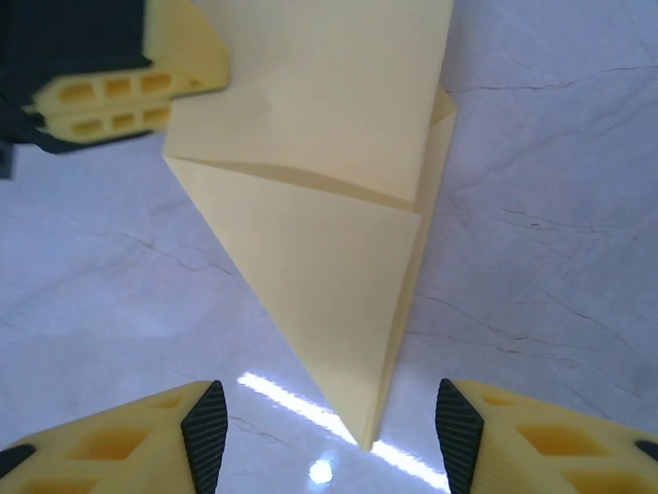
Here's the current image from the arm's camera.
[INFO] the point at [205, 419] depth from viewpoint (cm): 8
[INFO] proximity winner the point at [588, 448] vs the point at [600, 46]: point at [588, 448]
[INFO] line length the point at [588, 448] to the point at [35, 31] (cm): 15
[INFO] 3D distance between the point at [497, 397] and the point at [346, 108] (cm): 11
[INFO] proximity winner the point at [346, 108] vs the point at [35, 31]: point at [35, 31]
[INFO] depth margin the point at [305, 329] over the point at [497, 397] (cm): 8
